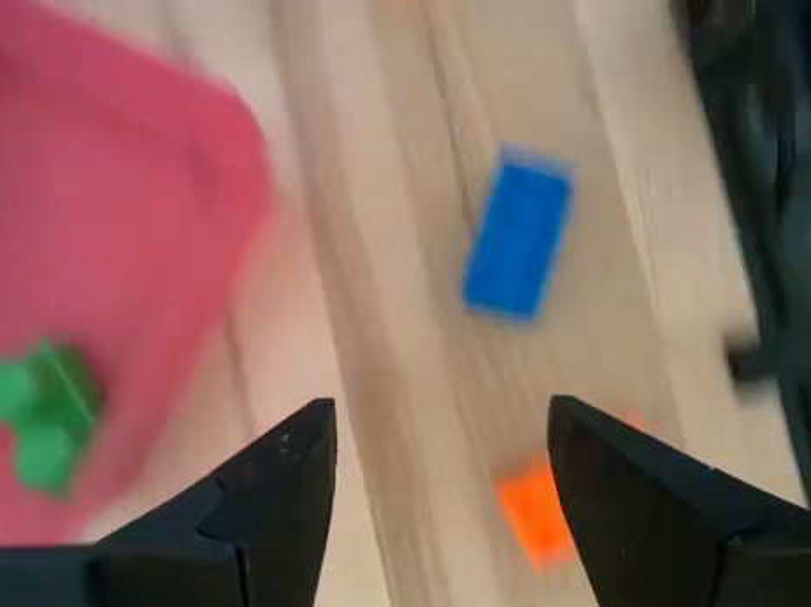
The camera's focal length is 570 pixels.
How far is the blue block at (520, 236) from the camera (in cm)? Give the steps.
True span ≈ 3.4 cm
Opposite edges: (479, 224), (558, 248)
Span in the image = √((558 − 479)² + (248 − 224)²) = 83 px
Distance = focal length × true span / span in the image = 570 × 3.4 / 83 = 23.3 cm
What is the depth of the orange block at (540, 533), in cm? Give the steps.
True span ≈ 4.5 cm
Opposite edges: (521, 471), (552, 569)
Span in the image = √((552 − 521)² + (569 − 471)²) = 103 px
Distance = focal length × true span / span in the image = 570 × 4.5 / 103 = 24.9 cm
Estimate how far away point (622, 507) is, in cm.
7.7
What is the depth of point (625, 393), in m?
0.248
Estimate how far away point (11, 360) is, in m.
0.221
